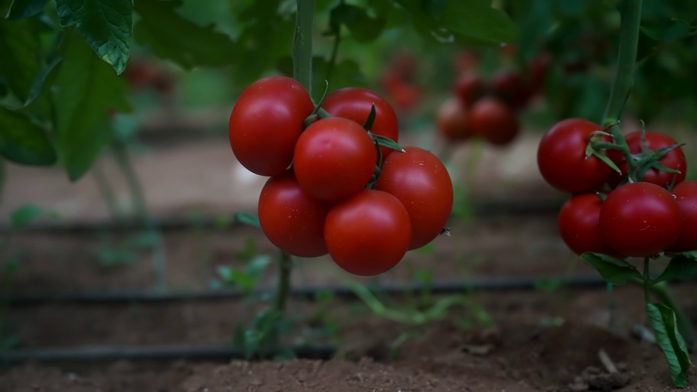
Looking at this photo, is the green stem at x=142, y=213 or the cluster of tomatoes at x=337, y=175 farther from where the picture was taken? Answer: the green stem
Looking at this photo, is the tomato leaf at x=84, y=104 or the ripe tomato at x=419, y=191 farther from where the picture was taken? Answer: the tomato leaf
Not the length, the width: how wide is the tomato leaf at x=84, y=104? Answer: 6.7 centimetres
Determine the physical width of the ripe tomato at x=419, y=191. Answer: 6.0 centimetres
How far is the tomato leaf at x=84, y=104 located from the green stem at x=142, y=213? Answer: 42.3 centimetres
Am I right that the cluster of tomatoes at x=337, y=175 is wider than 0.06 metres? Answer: yes
